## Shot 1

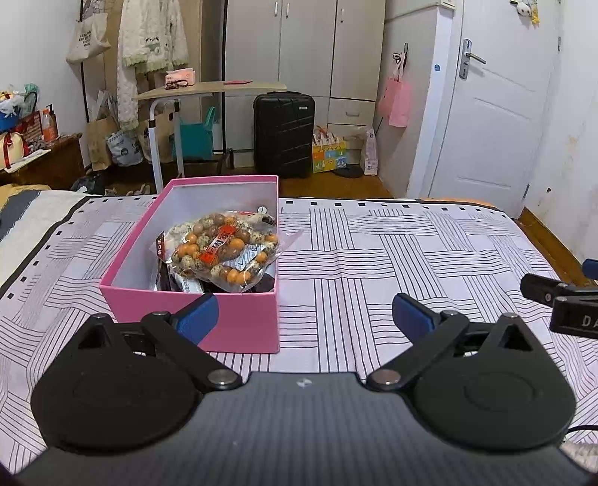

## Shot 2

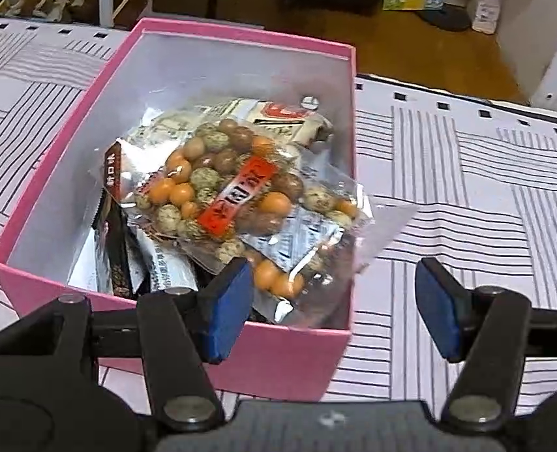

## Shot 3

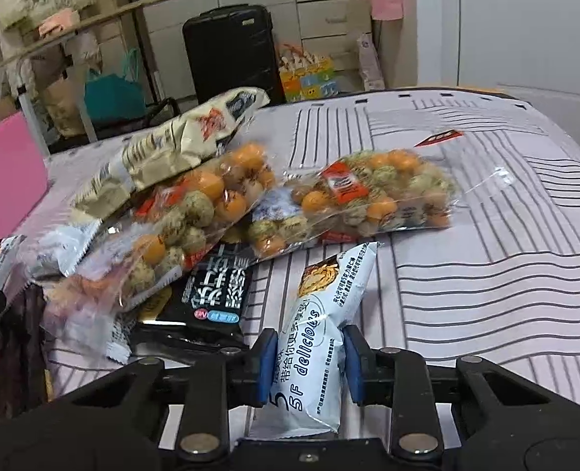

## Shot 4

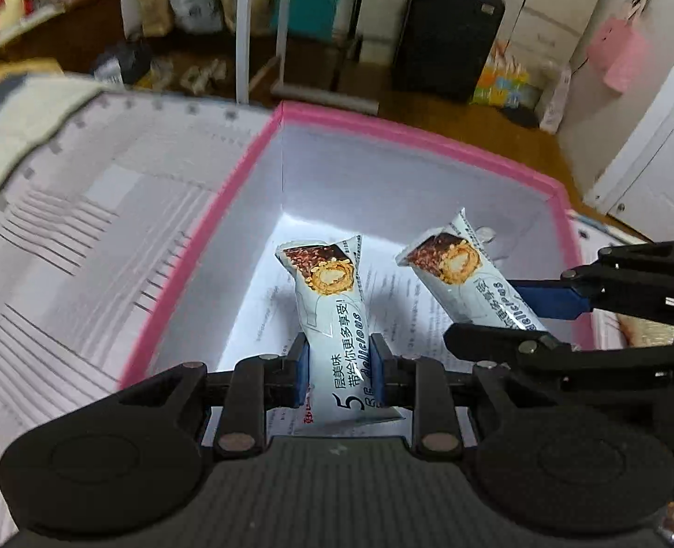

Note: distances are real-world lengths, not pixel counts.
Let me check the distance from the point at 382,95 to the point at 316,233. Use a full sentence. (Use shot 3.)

The estimated distance from the point at 316,233 to the point at 382,95 is 1.0 feet.

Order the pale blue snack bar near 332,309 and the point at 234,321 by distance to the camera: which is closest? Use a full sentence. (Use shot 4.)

Measured from the camera, the closer of the pale blue snack bar near 332,309 and the point at 234,321 is the pale blue snack bar near 332,309.

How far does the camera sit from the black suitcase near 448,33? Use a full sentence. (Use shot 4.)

From where the picture was taken, the black suitcase near 448,33 is about 3.4 feet away.

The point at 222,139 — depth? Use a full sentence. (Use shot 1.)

Measured from the camera, the point at 222,139 is 5.0 feet away.

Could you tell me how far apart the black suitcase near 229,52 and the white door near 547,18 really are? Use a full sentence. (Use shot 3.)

The distance separating the black suitcase near 229,52 and the white door near 547,18 is roughly 4.1 feet.

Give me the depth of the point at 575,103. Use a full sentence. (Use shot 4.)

Along the camera's viewing axis, the point at 575,103 is 3.8 feet out.

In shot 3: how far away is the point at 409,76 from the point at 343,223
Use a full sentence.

The straight-line distance between the point at 343,223 and the point at 409,76 is 4.0 feet.

